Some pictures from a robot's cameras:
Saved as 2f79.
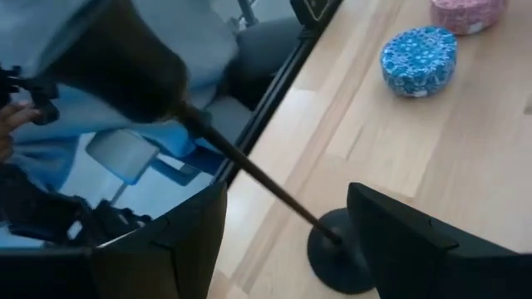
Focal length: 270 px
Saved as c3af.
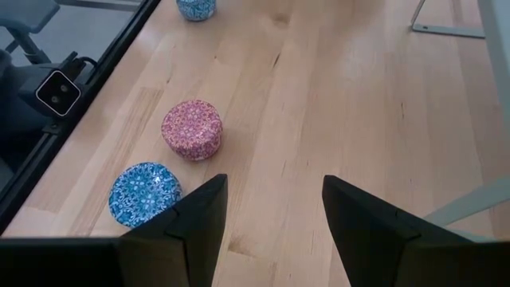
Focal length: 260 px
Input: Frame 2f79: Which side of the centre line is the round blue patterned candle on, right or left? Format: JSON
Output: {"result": "right"}
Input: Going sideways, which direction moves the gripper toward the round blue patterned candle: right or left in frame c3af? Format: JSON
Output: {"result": "left"}
